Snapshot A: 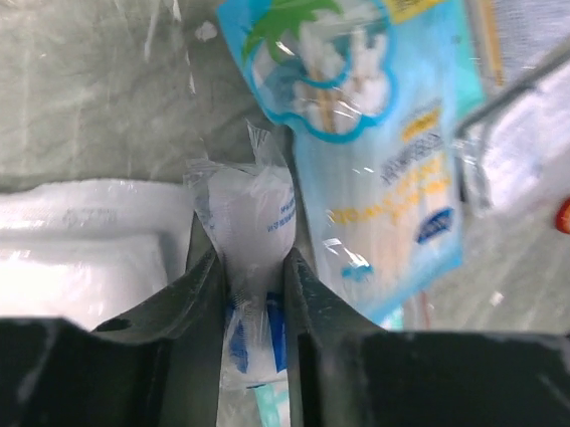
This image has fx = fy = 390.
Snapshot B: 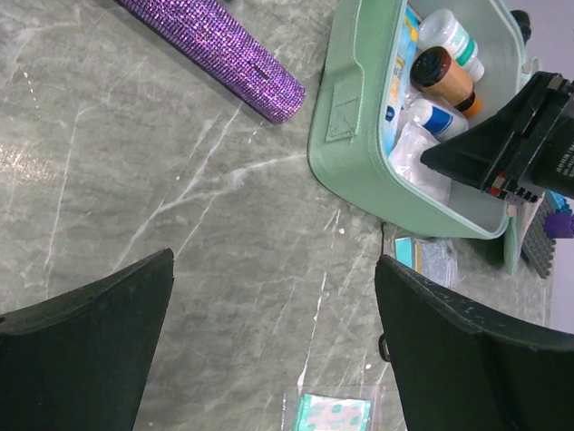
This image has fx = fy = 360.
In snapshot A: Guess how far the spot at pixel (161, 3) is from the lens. 12.6 cm
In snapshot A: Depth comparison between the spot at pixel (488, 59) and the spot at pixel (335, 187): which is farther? the spot at pixel (488, 59)
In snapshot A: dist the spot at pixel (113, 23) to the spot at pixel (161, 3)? 1.7 cm
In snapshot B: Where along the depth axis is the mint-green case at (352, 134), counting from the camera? 27.4 cm
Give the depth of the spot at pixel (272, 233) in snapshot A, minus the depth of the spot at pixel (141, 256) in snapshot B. -9.7 cm
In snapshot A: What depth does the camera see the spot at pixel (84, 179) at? 13.6 cm
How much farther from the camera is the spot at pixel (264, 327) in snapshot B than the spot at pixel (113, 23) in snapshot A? 16.4 cm
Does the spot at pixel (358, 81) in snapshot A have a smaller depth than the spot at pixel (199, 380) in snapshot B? yep
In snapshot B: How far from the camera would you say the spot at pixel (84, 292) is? 9.7 cm
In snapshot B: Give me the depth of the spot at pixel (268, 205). 29.3 cm
